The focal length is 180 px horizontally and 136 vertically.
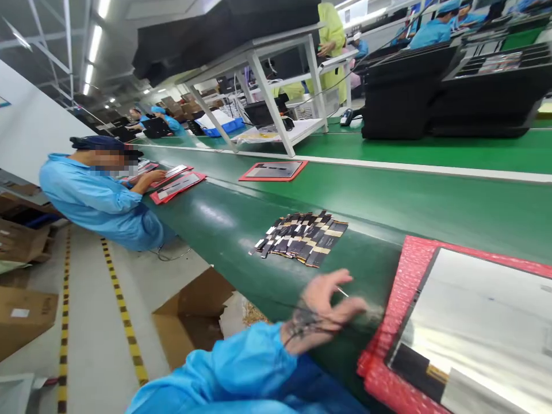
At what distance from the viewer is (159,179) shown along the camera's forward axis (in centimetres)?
113.9

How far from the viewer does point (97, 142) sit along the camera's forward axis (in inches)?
36.86

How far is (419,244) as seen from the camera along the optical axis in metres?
0.320

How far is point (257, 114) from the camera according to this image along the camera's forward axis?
97.3cm

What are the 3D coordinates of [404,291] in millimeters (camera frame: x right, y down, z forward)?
(198, 173, 273)

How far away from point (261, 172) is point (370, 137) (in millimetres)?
511

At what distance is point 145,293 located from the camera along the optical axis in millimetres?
1238

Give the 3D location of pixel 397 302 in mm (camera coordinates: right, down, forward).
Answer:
(183, 191, 268)

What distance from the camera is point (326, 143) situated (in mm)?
1020

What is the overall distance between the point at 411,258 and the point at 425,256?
22mm

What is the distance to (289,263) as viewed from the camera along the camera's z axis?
411 millimetres

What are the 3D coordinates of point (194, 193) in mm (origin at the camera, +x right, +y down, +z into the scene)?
(-393, -86, 865)

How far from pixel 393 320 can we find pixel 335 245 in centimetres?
18.6

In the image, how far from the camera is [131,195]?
102.2 cm

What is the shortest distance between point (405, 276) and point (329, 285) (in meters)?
0.133

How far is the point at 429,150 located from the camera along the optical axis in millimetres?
611
